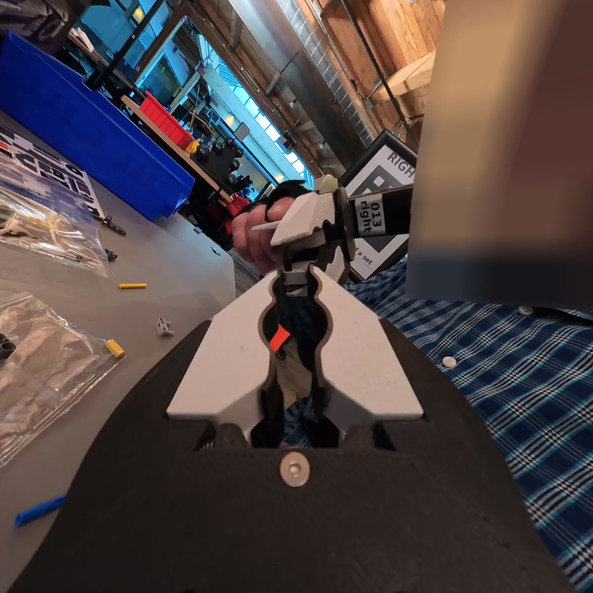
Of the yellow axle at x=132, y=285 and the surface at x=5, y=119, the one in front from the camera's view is the yellow axle at x=132, y=285.
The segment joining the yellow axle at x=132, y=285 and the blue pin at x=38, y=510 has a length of 225 mm.
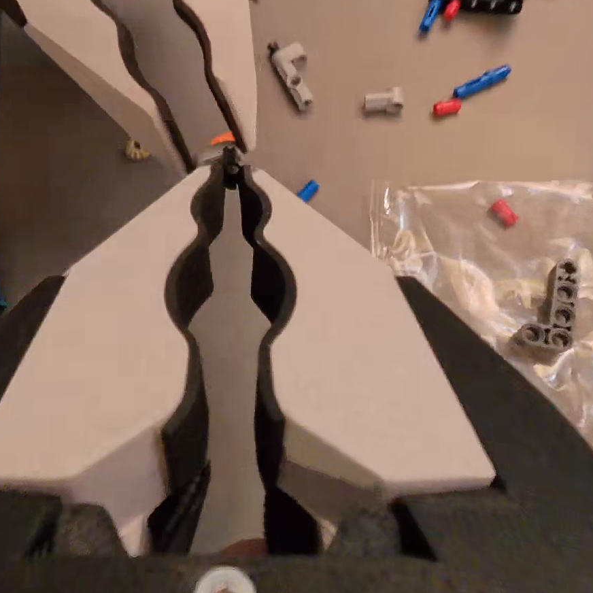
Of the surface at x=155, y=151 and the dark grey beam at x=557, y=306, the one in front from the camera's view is the surface at x=155, y=151.
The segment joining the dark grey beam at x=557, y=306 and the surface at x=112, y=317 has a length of 157 mm.
